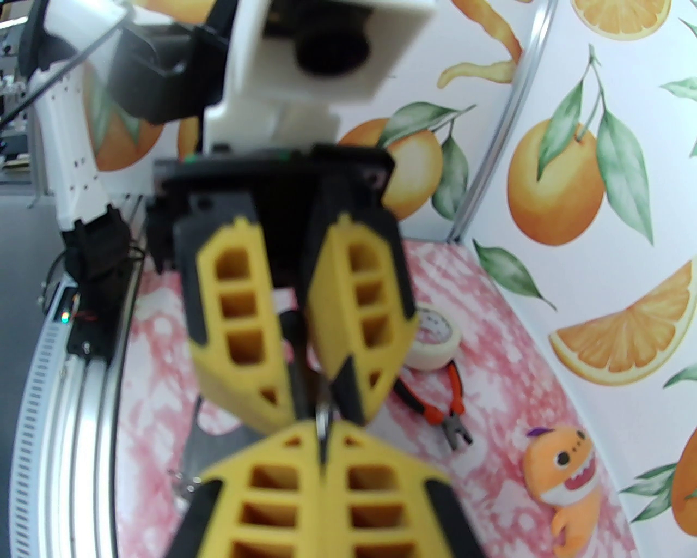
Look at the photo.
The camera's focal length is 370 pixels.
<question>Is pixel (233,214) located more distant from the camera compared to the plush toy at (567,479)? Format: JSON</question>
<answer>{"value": false}</answer>
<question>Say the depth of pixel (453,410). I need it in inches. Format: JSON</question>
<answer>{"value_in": 17.2}</answer>
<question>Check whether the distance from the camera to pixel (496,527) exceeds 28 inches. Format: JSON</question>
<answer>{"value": false}</answer>
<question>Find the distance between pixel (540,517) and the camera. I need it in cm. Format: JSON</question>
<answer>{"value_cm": 31.7}</answer>
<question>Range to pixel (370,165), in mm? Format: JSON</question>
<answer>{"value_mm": 143}</answer>
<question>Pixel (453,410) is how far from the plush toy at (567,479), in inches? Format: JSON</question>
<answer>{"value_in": 7.7}</answer>
